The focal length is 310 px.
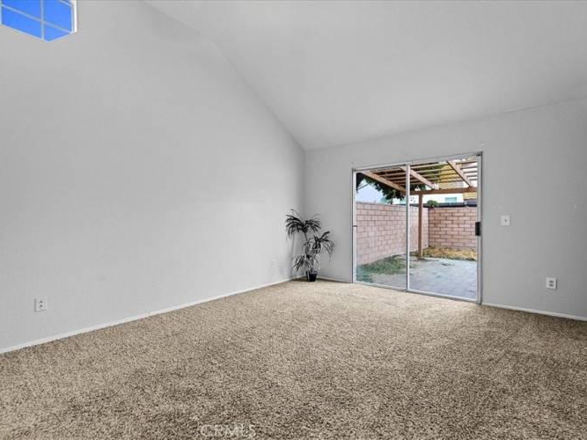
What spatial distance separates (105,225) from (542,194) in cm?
458

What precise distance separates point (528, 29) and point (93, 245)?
4427 mm

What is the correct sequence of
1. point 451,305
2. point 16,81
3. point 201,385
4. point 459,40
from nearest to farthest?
point 201,385, point 16,81, point 459,40, point 451,305

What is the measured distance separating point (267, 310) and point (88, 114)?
2.67 meters

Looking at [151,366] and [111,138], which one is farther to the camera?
[111,138]

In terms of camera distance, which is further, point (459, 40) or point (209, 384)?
point (459, 40)

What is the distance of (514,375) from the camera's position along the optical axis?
207cm

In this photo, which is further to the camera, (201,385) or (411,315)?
(411,315)

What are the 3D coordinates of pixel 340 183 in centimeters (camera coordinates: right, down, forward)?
(76, -60, 512)

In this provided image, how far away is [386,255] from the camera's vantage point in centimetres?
486

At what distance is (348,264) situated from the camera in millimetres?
5041

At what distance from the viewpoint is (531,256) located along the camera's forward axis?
11.4 feet

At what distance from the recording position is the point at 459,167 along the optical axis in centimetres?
407

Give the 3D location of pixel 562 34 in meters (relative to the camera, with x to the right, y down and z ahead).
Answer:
(2.35, -1.62, 2.73)

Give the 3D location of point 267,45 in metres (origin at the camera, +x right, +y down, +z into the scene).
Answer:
(-0.32, -2.12, 3.79)

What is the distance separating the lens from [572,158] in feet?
10.6

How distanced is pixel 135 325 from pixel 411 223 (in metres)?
3.71

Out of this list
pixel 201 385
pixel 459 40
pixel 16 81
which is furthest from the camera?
pixel 459 40

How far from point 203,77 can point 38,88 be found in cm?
179

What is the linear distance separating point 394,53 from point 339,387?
10.7 ft

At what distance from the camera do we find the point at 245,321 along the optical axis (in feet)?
10.5

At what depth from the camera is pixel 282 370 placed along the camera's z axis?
2.15 m

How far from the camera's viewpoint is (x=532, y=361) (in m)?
2.28
